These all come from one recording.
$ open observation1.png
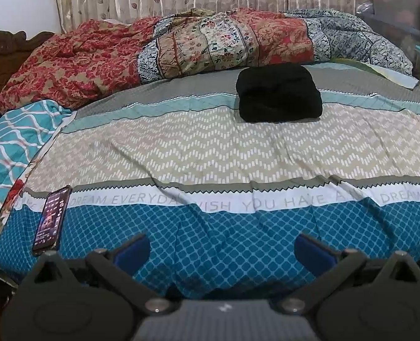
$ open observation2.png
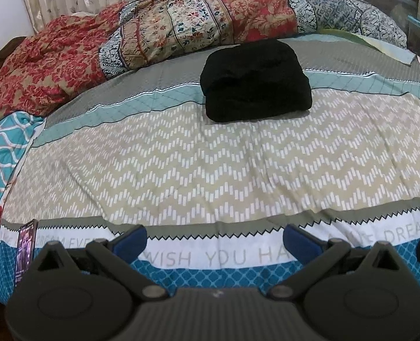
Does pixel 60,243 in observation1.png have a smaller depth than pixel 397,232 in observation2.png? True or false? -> false
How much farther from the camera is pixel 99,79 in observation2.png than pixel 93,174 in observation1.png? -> 15.9cm
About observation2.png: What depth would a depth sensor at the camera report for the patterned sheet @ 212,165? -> approx. 31.9cm
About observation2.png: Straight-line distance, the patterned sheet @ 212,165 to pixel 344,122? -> approx. 23.4cm
